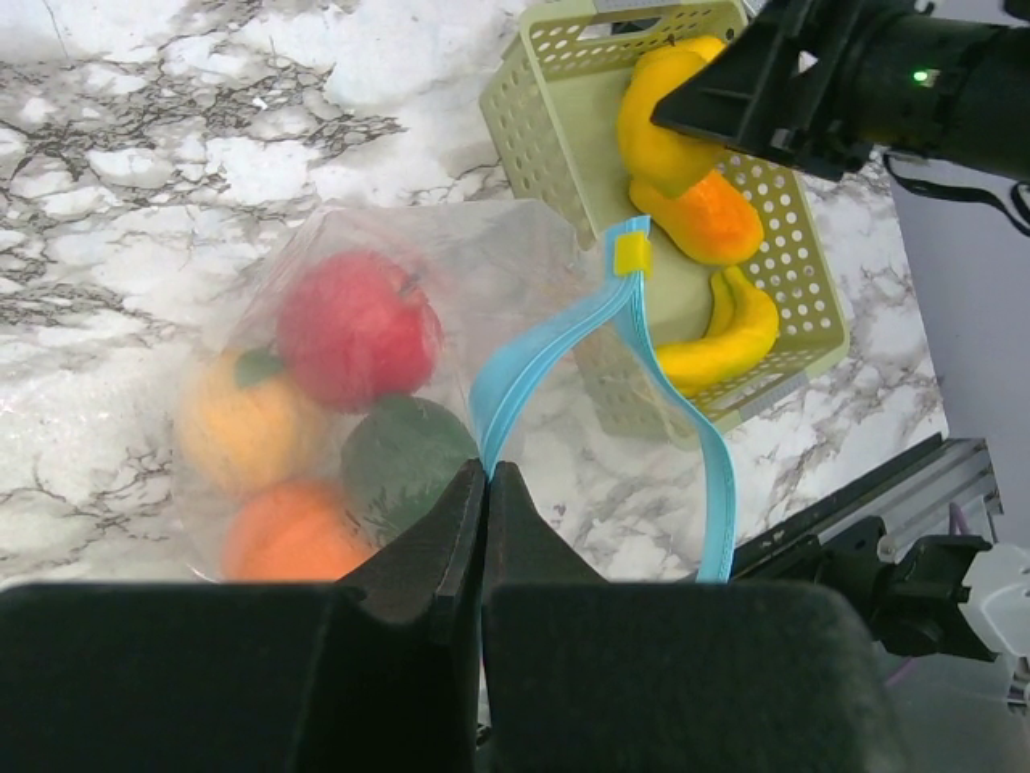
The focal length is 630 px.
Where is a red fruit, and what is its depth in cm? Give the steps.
Location: (359, 334)
Edge pixels: (290, 370), (424, 295)
Size in the image = sqrt((424 - 290)^2 + (370 - 295)^2) = 154 px
True size: about 7.2 cm
Distance from the camera = focal length * true size / size in the image = 630 * 7.2 / 154 = 29.5 cm
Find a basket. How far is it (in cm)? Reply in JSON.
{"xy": [588, 65], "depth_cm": 47.7}
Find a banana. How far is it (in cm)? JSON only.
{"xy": [696, 366], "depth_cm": 44.3}
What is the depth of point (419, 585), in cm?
7.7
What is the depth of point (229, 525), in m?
0.309
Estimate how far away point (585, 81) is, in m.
0.496
